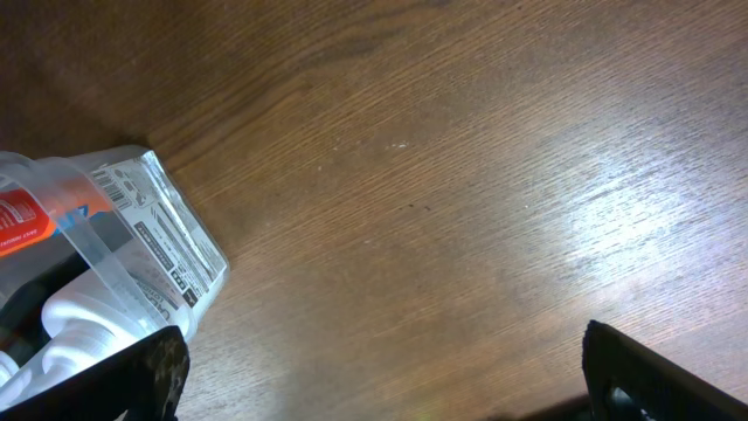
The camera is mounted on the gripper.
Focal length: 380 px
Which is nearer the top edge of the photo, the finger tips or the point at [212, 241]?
The point at [212, 241].
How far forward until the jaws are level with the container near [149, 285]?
Around 8.4 centimeters.
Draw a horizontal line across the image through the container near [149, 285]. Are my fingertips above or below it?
Below.
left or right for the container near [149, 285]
Left.
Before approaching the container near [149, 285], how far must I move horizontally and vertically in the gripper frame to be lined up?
Left 11.2 centimeters, down 4.3 centimeters.
